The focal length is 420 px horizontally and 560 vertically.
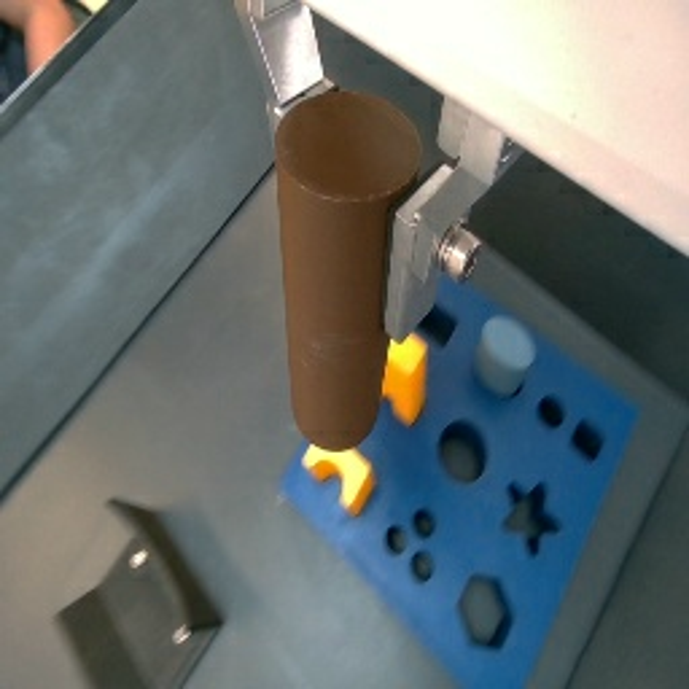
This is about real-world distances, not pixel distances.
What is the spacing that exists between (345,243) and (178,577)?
36.4cm

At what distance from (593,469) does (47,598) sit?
0.55 metres

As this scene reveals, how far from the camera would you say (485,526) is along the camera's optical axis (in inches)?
13.81

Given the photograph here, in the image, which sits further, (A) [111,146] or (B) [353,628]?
(A) [111,146]

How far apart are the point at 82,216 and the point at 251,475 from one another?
0.30m

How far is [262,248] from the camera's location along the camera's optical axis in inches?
20.96

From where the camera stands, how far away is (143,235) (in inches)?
20.14

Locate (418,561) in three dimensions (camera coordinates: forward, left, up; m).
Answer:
(0.389, -0.076, -0.151)

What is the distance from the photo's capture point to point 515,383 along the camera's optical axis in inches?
14.10

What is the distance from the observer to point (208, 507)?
17.52 inches

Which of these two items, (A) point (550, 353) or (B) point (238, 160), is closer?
(A) point (550, 353)

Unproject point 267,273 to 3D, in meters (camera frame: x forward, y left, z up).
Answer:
(0.521, 0.085, 0.066)

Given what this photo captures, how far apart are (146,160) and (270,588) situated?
39.6 cm

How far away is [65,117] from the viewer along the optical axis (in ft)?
1.54

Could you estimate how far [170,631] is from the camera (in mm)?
407

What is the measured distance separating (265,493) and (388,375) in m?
0.19

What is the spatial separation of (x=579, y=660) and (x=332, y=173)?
39.2 centimetres

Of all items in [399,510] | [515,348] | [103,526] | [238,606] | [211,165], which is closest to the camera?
[515,348]

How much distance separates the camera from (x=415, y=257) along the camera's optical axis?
4.37 inches

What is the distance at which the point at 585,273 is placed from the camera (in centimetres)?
40.8

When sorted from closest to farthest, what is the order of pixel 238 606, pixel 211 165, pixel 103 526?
pixel 238 606, pixel 103 526, pixel 211 165

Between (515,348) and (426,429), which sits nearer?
(515,348)

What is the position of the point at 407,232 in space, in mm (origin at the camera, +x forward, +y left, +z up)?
(108, -18, 22)
